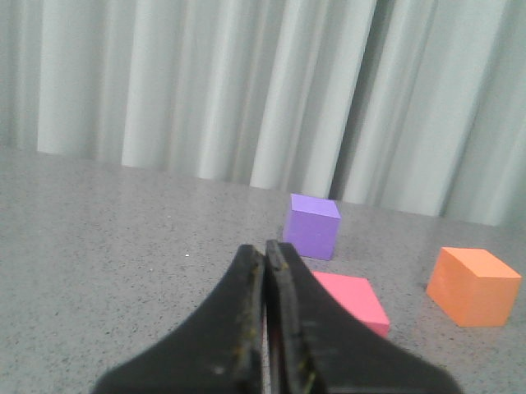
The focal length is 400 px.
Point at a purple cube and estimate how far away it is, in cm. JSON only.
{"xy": [313, 217], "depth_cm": 48.7}
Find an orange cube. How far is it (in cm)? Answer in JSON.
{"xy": [472, 285], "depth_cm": 40.9}
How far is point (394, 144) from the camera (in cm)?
74.6
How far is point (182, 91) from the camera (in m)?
0.705
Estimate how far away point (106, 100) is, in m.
0.708
